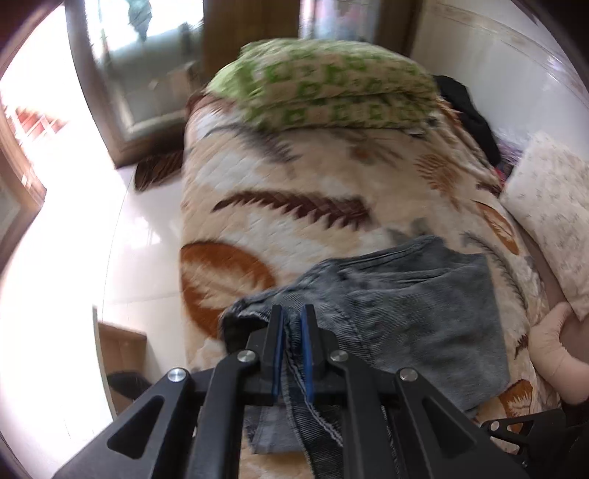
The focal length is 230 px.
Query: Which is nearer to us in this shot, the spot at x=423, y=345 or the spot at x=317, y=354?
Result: The spot at x=317, y=354 is nearer the lens.
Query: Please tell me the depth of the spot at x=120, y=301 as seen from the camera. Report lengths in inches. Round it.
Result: About 24 inches from the camera.
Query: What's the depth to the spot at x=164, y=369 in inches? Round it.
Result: It's roughly 21 inches from the lens.
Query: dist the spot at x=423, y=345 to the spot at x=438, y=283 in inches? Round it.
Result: Just about 3 inches.
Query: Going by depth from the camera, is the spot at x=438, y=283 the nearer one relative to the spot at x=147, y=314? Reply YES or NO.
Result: YES
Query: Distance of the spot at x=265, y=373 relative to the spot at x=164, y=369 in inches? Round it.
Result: The distance is about 26 inches.
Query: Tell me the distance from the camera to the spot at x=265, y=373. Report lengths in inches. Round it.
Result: 3 inches from the camera.
